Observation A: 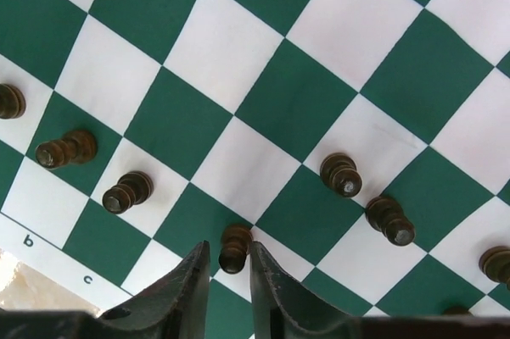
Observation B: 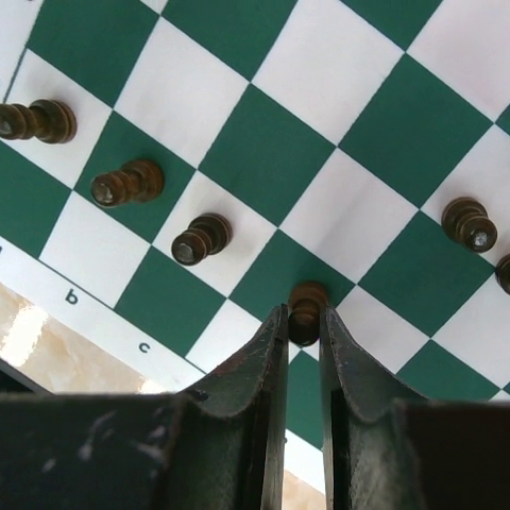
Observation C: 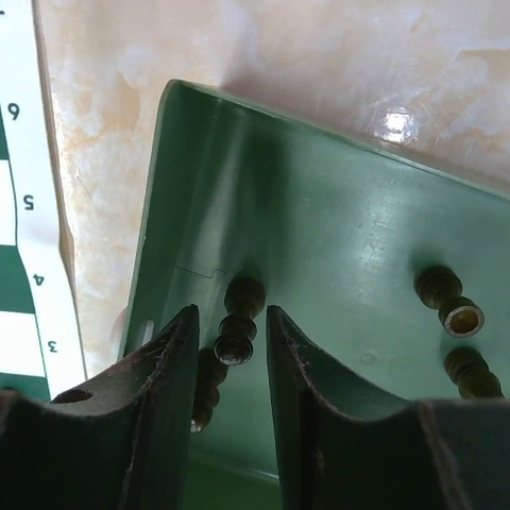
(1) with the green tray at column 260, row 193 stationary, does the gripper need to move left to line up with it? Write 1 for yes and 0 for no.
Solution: 0
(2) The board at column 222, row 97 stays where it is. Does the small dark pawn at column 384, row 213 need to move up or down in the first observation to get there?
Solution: up
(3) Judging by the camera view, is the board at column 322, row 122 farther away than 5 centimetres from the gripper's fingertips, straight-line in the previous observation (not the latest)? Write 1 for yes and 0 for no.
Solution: 1
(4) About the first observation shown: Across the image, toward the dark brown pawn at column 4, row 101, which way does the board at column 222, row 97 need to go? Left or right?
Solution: left
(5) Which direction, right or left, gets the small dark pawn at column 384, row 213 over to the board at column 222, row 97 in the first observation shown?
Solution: left
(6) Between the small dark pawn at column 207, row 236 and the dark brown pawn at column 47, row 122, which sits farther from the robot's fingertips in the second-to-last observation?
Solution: dark brown pawn
